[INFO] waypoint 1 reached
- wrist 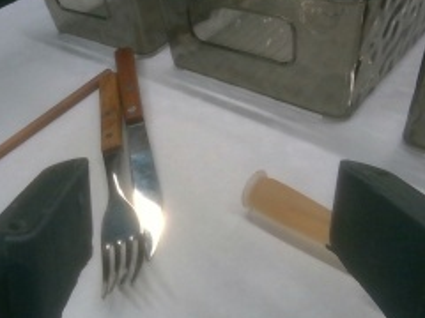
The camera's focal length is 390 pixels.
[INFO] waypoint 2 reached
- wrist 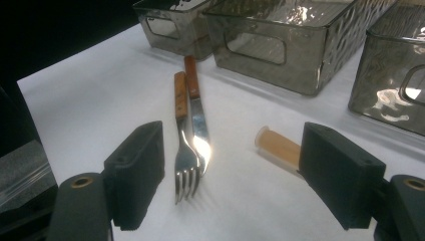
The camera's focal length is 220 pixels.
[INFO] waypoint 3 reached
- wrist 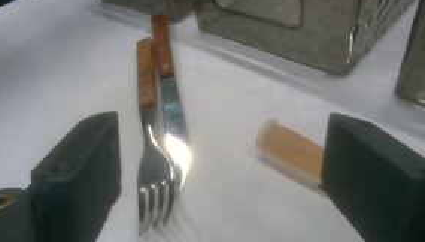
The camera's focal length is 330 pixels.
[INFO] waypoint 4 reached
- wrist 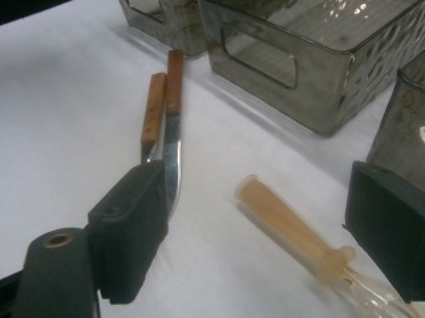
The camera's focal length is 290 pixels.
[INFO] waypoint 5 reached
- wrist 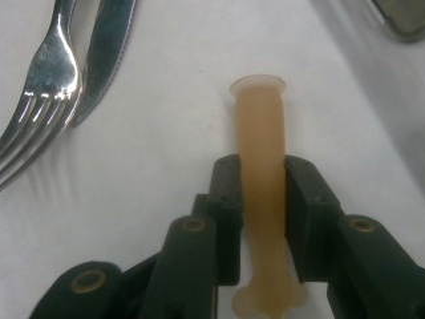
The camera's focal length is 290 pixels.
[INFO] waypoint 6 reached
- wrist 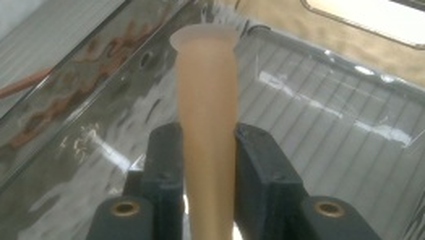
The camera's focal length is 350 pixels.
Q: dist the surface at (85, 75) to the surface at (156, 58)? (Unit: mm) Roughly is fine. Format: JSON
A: {"answer_mm": 40}
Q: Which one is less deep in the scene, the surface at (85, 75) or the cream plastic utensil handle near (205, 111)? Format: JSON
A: {"answer": "cream plastic utensil handle near (205, 111)"}
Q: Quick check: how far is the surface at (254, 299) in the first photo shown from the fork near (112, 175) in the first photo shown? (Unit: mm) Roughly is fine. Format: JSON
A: {"answer_mm": 109}
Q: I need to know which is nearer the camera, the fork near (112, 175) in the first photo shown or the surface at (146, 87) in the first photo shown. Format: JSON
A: {"answer": "fork near (112, 175) in the first photo shown"}
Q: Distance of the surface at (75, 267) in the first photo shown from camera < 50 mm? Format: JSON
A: {"answer": false}
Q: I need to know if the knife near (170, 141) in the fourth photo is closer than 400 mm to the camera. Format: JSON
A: {"answer": true}
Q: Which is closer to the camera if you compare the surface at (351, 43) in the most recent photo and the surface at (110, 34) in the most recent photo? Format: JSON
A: {"answer": "surface at (110, 34) in the most recent photo"}
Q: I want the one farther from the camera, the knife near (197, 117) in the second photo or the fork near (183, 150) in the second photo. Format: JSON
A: {"answer": "knife"}
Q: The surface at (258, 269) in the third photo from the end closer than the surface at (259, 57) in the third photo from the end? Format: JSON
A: {"answer": true}
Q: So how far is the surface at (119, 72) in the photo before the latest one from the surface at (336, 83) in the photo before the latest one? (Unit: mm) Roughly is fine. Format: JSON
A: {"answer_mm": 92}
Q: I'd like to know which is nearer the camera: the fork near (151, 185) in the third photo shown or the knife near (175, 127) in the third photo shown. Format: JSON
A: {"answer": "fork"}
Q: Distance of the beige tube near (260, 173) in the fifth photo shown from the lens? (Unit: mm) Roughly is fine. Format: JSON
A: {"answer_mm": 83}
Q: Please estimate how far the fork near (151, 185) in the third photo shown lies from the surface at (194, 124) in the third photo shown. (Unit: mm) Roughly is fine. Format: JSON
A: {"answer_mm": 57}
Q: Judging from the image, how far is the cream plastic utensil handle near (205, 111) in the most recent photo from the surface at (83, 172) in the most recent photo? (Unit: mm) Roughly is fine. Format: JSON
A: {"answer_mm": 123}
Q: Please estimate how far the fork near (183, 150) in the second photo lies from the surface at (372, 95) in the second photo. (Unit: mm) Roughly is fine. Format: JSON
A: {"answer_mm": 172}
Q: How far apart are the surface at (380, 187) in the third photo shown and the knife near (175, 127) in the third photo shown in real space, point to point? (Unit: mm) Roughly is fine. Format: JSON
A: {"answer_mm": 164}
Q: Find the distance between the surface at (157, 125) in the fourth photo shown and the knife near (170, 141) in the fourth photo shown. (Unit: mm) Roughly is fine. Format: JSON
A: {"answer_mm": 19}
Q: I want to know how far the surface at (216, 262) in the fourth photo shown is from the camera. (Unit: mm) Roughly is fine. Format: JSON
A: {"answer_mm": 179}
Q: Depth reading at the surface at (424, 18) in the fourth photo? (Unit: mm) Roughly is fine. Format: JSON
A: {"answer_mm": 211}
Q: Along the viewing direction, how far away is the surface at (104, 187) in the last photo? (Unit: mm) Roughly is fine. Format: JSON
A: {"answer_mm": 207}
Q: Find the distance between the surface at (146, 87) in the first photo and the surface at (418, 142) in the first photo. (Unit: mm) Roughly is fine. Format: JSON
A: {"answer_mm": 190}
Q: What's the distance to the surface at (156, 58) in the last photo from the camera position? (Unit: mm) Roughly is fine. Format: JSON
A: {"answer_mm": 188}
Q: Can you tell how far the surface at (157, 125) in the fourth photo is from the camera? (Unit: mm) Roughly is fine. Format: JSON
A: {"answer_mm": 249}
